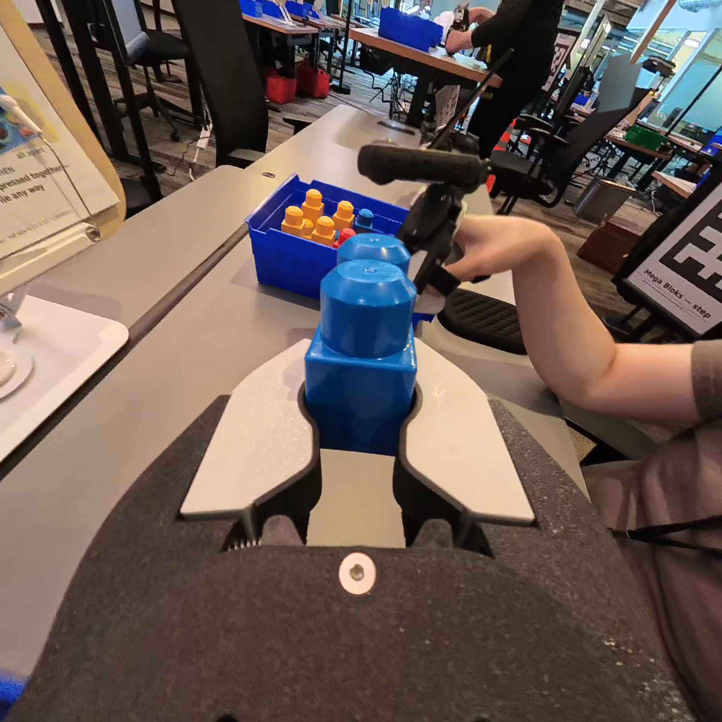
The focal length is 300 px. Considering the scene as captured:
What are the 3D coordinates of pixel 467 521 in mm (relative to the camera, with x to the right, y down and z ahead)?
(22, 33, 62)

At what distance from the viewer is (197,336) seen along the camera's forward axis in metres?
0.390

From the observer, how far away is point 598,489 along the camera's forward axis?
42.9 cm

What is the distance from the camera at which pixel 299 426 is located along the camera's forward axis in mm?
82

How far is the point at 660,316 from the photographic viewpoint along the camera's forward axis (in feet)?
2.337

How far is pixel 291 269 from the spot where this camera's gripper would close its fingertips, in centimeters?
34.9

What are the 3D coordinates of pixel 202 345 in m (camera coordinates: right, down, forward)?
(-0.201, -0.020, 0.383)

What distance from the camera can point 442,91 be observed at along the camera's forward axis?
229.1 cm

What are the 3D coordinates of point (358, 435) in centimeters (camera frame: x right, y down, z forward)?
(-0.1, 2.4, 9.8)

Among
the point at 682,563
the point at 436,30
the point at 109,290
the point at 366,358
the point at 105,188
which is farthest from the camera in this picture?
the point at 436,30

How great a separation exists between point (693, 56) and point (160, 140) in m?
7.138

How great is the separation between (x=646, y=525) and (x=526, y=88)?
210.0cm

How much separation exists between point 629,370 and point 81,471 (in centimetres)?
60.1

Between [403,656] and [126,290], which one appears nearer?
[403,656]

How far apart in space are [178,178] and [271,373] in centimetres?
259.8

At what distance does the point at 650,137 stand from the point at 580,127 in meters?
2.260

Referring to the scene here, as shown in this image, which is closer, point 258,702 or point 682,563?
point 258,702

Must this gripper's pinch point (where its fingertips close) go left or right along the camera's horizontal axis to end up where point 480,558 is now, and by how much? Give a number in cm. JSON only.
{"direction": "right", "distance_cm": 2.1}

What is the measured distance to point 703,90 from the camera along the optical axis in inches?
163.24

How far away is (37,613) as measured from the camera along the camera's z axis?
0.208 meters

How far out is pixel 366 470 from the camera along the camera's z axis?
1.073 feet

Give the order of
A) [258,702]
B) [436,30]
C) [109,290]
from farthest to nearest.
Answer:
[436,30] > [109,290] > [258,702]

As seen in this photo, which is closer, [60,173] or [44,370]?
[60,173]

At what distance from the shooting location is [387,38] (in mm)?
1432

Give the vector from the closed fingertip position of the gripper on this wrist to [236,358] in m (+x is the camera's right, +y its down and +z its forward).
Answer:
(-0.157, 0.004, 0.239)

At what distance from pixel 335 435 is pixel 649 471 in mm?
483

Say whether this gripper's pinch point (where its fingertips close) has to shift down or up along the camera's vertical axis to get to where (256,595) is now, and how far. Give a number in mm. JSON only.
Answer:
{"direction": "down", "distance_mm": 44}
